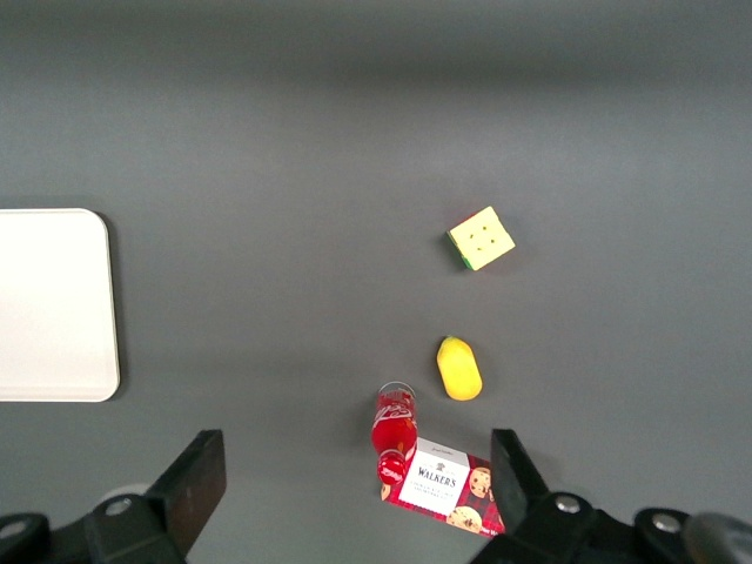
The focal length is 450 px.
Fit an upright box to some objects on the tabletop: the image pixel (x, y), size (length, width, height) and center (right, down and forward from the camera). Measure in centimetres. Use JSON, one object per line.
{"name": "yellow plastic object", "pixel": [456, 362], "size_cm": [7.9, 4.6, 4.9], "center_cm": [10.4, 10.8, 58.3]}

